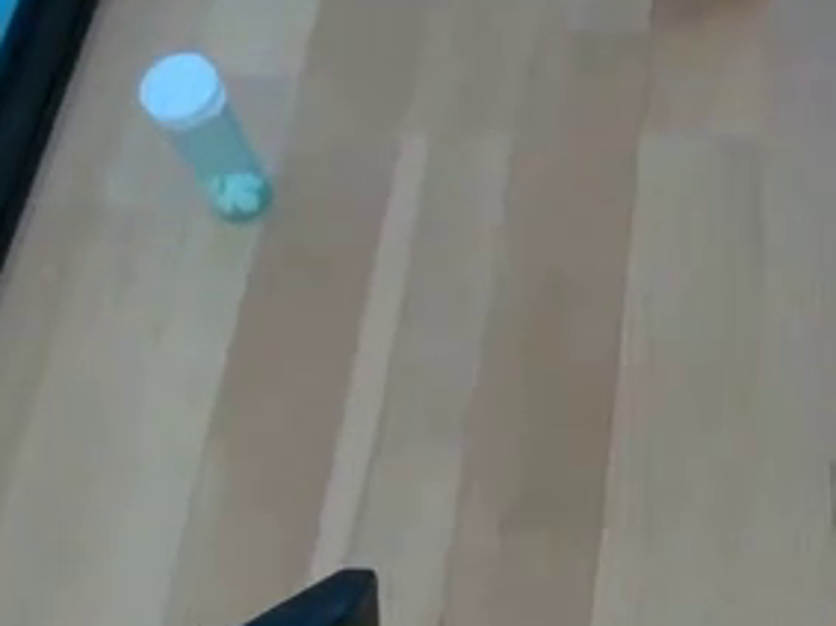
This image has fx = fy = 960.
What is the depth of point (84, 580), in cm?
32.4
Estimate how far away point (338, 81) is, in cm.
39.3
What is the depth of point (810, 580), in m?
0.305
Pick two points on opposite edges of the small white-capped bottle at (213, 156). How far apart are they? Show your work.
Actual size ~ 6.5 cm
Endpoints: (165, 61), (245, 219)
Apparent size = sqrt((245 - 165)**2 + (219 - 61)**2) = 177 px
